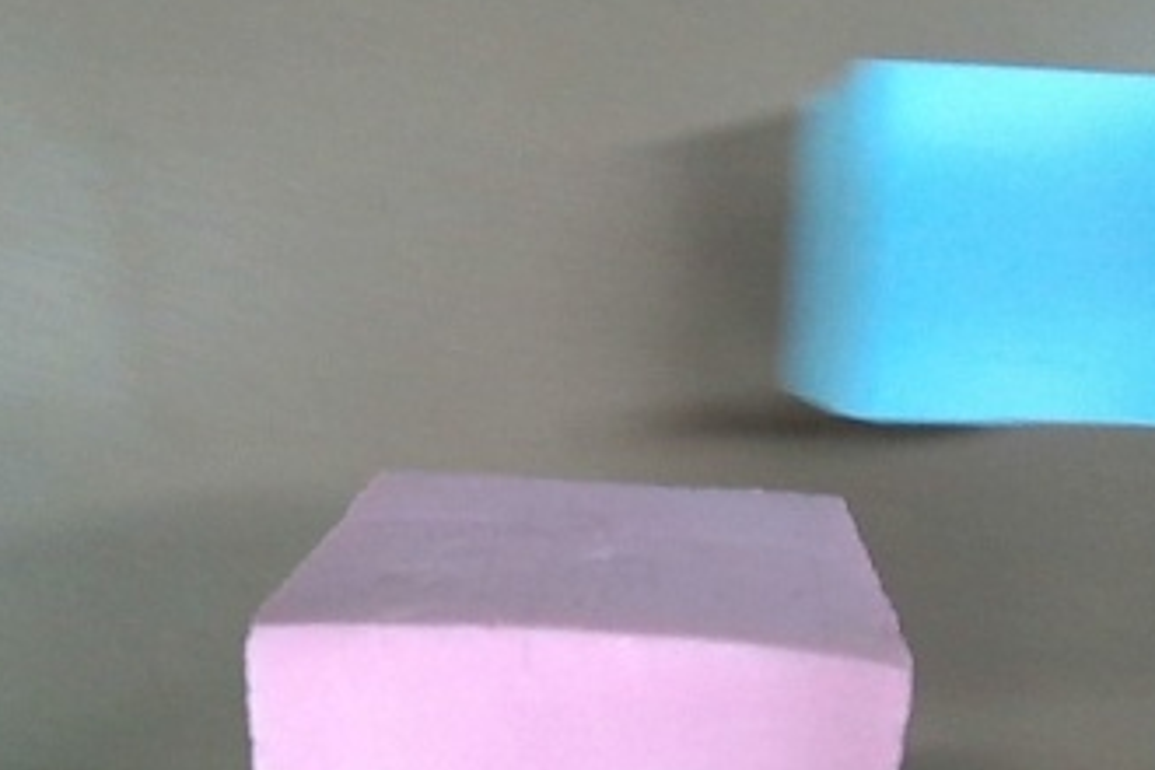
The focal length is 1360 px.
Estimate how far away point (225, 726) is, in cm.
29.2
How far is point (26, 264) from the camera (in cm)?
27.6
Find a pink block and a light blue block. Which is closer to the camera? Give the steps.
Pink block: at (579, 687), depth ≈ 12.6 cm
Light blue block: at (1016, 246), depth ≈ 23.0 cm
Compare the depths: 12.6 < 23.0
Answer: pink block
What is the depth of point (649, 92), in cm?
28.0
